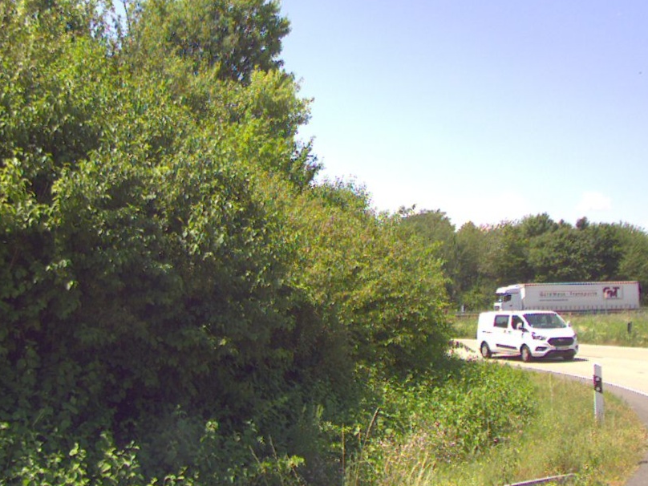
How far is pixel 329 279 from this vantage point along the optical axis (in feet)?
46.2

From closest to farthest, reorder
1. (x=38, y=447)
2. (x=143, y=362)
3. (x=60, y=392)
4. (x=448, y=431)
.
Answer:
(x=38, y=447)
(x=60, y=392)
(x=143, y=362)
(x=448, y=431)

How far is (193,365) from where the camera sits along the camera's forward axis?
8.22 m

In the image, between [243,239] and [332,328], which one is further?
[332,328]

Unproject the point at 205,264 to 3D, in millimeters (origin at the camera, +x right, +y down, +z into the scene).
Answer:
(-1281, 213, 8591)

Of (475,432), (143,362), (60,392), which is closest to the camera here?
(60,392)

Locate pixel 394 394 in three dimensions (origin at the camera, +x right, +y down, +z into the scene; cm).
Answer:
(100, 214, 1203)

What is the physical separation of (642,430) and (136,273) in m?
8.37

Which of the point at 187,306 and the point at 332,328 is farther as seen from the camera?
the point at 332,328

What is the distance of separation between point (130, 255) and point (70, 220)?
65 centimetres

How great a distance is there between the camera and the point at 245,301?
877 centimetres

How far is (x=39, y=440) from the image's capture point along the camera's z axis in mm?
6338

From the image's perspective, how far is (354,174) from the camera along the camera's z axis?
21685mm

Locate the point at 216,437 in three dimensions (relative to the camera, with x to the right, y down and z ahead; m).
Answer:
(-1.02, 1.78, 7.44)

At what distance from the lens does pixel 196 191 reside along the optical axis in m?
8.81

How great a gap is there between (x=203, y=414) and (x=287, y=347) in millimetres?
2690

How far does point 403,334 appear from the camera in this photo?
13.6m

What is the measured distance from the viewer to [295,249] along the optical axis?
38.9 ft

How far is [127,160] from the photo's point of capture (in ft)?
25.8

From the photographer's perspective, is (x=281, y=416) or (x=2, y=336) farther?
(x=281, y=416)

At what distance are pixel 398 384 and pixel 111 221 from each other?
7138mm

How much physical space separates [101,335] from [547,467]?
514cm

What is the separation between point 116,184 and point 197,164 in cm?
150
